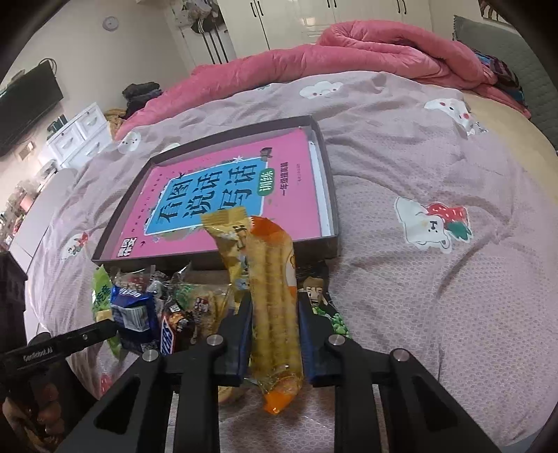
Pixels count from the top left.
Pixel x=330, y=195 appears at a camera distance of 184 millimetres.
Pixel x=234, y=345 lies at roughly 73 millimetres from the camera.
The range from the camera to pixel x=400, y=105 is 283 millimetres.
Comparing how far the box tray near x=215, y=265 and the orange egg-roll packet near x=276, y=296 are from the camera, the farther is the box tray.
